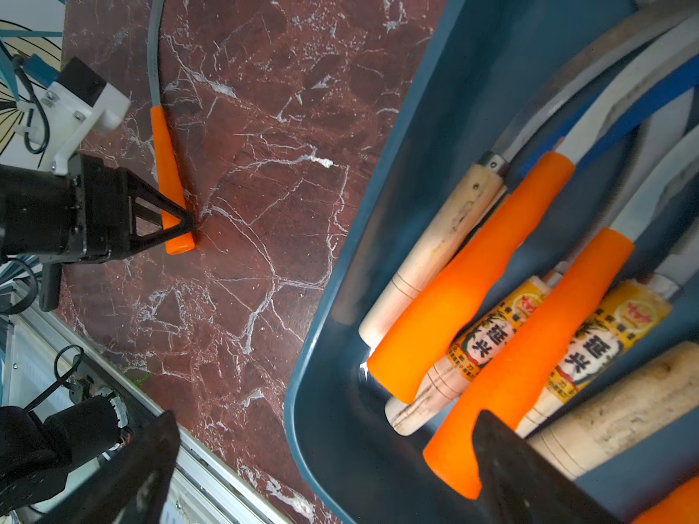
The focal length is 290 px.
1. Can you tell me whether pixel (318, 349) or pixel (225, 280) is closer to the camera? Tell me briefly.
The nearer one is pixel (318, 349).
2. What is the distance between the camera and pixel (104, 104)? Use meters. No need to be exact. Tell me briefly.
0.22 m.
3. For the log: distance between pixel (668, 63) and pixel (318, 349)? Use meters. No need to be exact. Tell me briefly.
Estimated: 0.22 m.
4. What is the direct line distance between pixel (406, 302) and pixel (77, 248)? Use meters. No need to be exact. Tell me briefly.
That's roughly 0.23 m.
